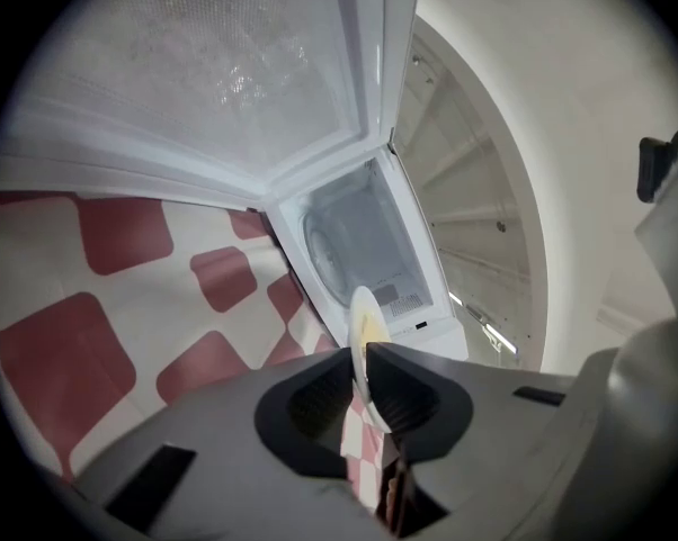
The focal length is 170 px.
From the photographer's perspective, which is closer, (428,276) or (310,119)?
(310,119)

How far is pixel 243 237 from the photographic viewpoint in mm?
229

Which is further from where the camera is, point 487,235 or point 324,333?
point 487,235

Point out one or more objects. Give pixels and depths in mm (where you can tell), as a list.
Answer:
- microwave [362, 232]: 503 mm
- plate [364, 322]

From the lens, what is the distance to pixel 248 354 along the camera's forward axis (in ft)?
0.538

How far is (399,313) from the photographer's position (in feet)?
1.042

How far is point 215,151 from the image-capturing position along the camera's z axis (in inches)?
4.25

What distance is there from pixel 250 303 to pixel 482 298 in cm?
477.5

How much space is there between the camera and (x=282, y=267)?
29.4cm

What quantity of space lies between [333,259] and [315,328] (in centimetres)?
18.6

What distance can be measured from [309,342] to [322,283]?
0.106m

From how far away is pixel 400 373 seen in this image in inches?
2.84

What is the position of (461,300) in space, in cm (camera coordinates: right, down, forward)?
(362.9, 94.2, 433.0)

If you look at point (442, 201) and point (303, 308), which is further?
point (442, 201)

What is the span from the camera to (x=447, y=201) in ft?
10.646

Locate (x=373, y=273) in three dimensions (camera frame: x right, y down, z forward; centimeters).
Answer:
(11.1, 1.1, 53.9)

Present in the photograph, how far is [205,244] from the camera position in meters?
0.164

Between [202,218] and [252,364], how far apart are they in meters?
0.176
